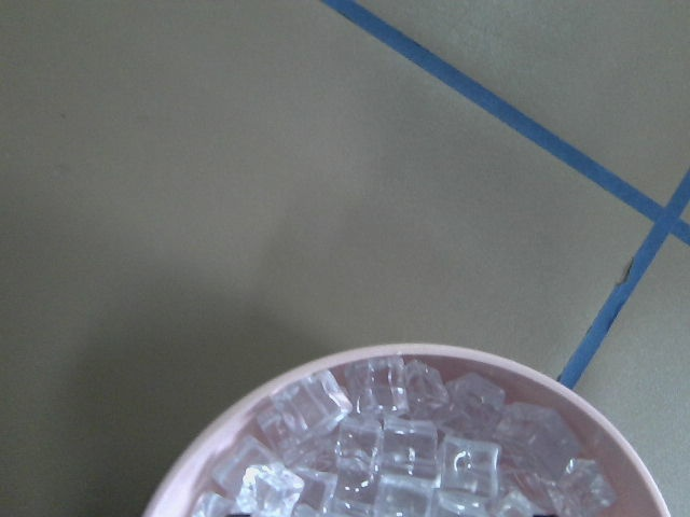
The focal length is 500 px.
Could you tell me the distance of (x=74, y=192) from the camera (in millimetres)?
263

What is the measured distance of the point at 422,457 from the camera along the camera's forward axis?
0.213 m

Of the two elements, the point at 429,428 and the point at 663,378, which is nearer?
the point at 429,428

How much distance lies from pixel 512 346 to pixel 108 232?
0.227 metres

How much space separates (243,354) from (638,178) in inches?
9.48

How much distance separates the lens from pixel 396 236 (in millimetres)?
273

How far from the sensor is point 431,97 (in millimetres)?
274

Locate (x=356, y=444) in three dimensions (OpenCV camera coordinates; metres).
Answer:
(0.004, 0.081, 0.214)

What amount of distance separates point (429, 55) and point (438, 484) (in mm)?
216

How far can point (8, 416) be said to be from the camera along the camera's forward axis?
261mm

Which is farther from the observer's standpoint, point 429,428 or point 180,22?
point 180,22

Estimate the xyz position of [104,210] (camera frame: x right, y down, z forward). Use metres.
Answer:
(-0.128, -0.025, 0.264)

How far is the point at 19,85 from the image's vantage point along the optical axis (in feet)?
0.858

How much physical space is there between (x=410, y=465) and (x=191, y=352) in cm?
12.8

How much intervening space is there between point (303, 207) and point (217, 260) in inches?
2.13

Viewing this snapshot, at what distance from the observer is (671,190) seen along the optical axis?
0.282 metres

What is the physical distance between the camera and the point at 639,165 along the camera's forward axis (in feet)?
0.920

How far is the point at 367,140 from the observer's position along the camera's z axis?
0.272m

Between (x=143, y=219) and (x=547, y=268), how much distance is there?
0.221 metres

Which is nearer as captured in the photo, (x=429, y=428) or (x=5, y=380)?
(x=429, y=428)

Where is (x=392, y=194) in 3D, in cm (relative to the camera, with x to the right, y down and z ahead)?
(2.5, -3.4, 27.2)
